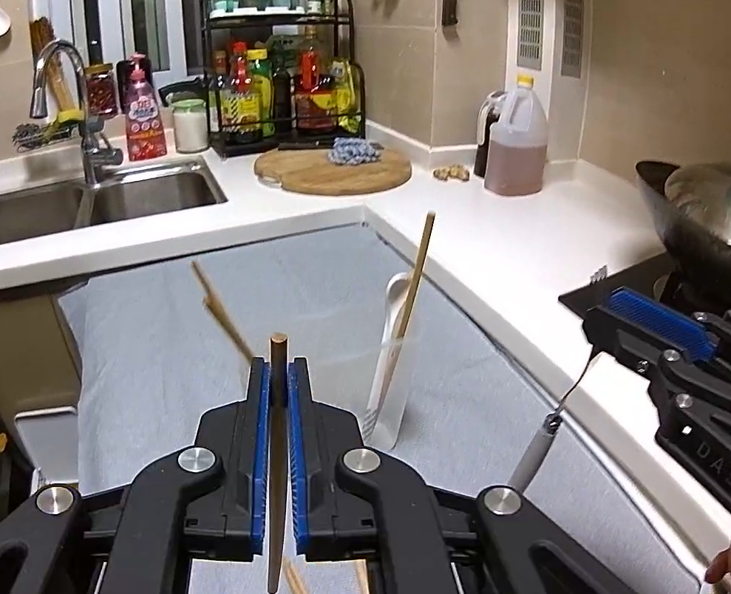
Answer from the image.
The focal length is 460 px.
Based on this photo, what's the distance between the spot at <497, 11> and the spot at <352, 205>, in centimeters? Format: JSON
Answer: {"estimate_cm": 58.5}
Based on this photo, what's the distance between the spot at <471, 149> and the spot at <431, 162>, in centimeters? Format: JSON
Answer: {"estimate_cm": 11.4}
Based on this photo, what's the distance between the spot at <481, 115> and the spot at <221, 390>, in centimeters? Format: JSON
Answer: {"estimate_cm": 76.9}
